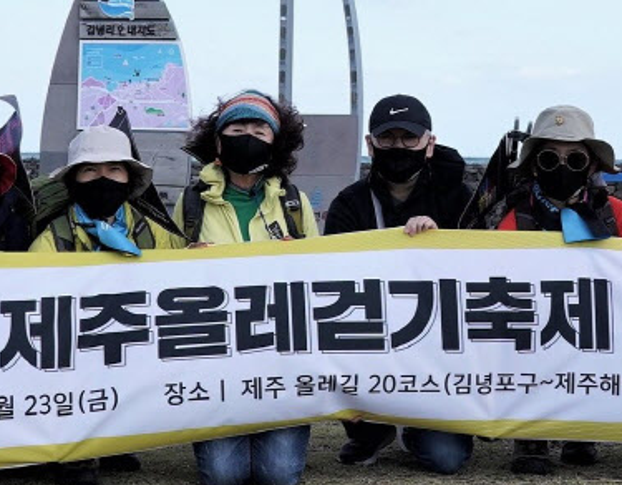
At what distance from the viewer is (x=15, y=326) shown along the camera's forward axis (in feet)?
20.3

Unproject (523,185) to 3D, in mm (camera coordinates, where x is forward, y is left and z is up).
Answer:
(6752, -910, 245)

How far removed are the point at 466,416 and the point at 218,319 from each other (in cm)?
108

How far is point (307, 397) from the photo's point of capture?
635cm

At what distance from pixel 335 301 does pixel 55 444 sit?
1252mm

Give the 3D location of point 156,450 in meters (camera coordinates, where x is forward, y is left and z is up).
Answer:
(7.38, 0.72, -0.97)

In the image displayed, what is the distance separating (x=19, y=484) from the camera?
633 centimetres

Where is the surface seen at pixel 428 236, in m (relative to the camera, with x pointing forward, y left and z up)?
(6.58, -0.49, 0.02)

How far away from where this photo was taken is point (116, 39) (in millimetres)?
16312

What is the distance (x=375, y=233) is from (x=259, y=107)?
0.74 metres

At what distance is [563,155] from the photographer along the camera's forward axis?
254 inches

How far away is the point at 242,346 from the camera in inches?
250

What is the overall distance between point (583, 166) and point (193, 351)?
1755 millimetres

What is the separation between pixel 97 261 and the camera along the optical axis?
251 inches

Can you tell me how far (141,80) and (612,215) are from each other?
1025 cm

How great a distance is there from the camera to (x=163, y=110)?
639 inches

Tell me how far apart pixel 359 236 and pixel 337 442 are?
56.2 inches

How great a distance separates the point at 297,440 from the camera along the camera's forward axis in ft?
20.9
